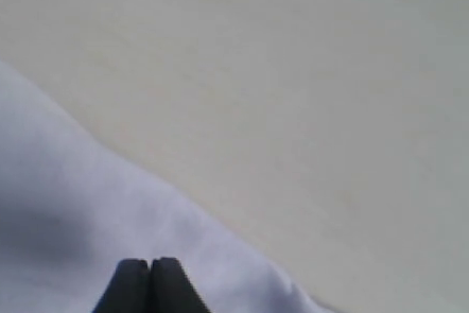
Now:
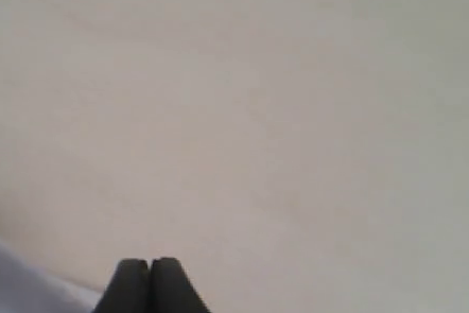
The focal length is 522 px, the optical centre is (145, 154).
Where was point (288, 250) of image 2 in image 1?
[333, 236]
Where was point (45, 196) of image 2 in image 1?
[94, 140]
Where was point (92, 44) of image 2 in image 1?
out of view
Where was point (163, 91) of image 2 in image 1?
[231, 53]
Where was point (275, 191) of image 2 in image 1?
[329, 174]
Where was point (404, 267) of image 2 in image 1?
[447, 273]
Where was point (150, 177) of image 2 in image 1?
[204, 139]
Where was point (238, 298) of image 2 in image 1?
[275, 276]
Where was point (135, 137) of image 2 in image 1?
[195, 95]
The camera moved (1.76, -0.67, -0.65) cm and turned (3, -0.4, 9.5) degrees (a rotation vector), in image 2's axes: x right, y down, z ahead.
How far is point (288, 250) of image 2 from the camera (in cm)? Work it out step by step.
Match in image 1: (333, 236)
Lens distortion: small
Without the rotation = (333, 236) rotated by (-3, 0.4, -9.5) degrees = (352, 231)
Disparity in x = 352 - 288 = 64 px
Pixels from centre = 352 - 145 = 207 px
Depth = (focal length * move right - pixels from centre * move ahead) / disparity = (522 * 1.76 - 207 * (-0.65)) / 64 = (918.72 - (-134.55)) / 64 = 1053.27 / 64 = 16.5 cm
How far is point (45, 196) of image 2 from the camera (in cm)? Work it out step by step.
Match in image 1: (94, 140)
Lens distortion: small
Without the rotation = (94, 140) rotated by (-3, 0.4, -9.5) degrees = (98, 176)
Disparity in x = 98 - 45 = 53 px
Pixels from centre = 98 - 145 = -47 px
Depth = (focal length * move right - pixels from centre * move ahead) / disparity = (522 * 1.76 - (-47) * (-0.65)) / 53 = (918.72 - 30.55) / 53 = 888.17 / 53 = 16.8 cm
